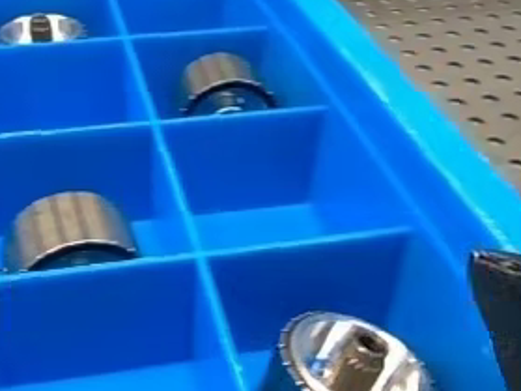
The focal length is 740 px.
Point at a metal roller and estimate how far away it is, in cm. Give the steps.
Position in the image: (68, 229)
Edges: (9, 235), (127, 223)
Span in pixels = √((127 − 9)² + (235 − 223)²) = 119 px
True span ≈ 2.9 cm
Depth = focal length × true span ÷ span in pixels = 740 × 2.9 ÷ 119 = 18.0 cm
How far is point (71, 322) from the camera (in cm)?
16.9
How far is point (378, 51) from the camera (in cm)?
20.7
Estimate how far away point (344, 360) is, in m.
0.154
